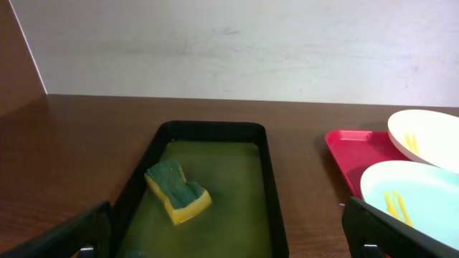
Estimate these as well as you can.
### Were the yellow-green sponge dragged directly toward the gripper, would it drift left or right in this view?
Right.

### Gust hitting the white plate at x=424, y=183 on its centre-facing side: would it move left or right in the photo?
Right.

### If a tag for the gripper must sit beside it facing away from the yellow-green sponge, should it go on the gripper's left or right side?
Right.

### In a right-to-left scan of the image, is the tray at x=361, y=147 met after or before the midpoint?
Before.

